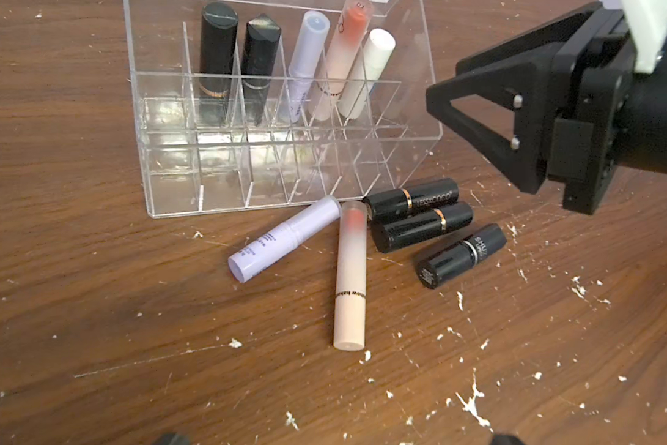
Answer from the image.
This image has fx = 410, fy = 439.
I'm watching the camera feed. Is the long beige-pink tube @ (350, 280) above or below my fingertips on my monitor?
above
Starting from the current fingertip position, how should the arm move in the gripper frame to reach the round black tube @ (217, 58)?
7.3 centimetres to the left, then 5.0 centimetres up, then 20.6 centimetres forward
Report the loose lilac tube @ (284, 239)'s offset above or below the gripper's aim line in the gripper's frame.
4.4 centimetres down
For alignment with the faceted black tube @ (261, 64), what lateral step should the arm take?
4.6 centimetres to the left
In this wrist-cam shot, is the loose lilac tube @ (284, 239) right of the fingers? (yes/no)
no
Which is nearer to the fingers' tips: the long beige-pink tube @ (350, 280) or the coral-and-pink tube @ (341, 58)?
the long beige-pink tube
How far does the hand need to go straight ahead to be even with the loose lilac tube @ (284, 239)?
15.8 centimetres
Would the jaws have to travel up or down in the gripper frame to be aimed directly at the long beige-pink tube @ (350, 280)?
down
